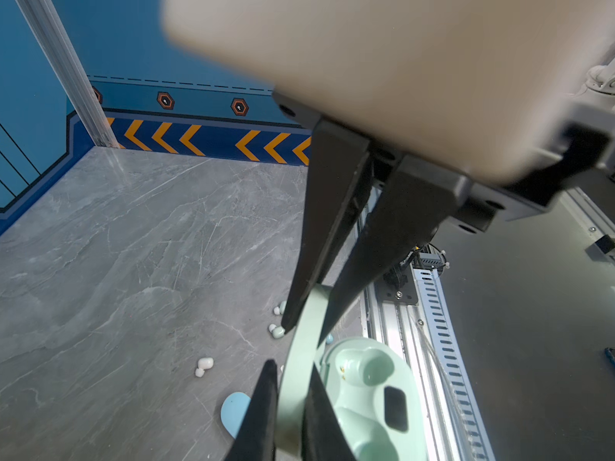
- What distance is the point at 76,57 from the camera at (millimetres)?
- 577 millimetres
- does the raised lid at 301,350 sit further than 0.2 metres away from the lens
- nope
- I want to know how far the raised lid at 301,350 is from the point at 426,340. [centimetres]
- 40.9 centimetres
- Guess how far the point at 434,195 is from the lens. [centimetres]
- 8.0 centimetres
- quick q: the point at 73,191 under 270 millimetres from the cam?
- nope
